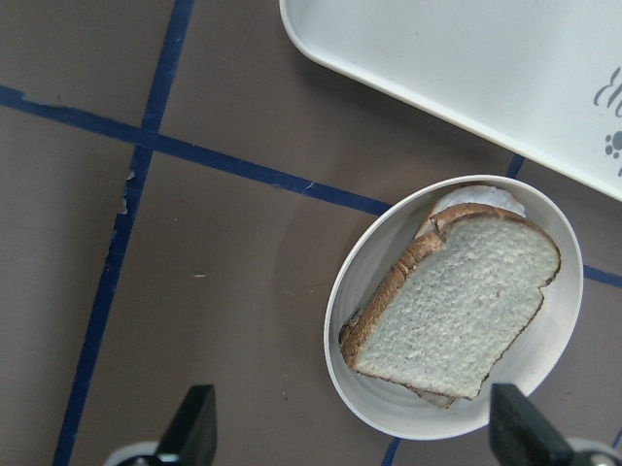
Operator: How far from the camera would you say the spot at pixel (36, 290) is? Reply in plain English.
Robot: Estimated at 26.6 centimeters.
Operator: How far from the camera would you say the spot at pixel (604, 103) is? Reply in plain English.
Robot: Estimated at 32.3 centimeters.
Operator: How far from the camera would you say the spot at pixel (32, 88) is? Reply in plain English.
Robot: Estimated at 23.7 centimeters.
Operator: How far from the camera would you say the spot at pixel (64, 53) is? Reply in plain English.
Robot: Estimated at 23.6 centimeters.
Operator: How far from the camera would you say the spot at pixel (46, 46) is? Reply in plain English.
Robot: Estimated at 23.3 centimeters.
Operator: How far from the camera would you say the spot at pixel (120, 17) is? Reply in plain English.
Robot: Estimated at 23.7 centimeters.
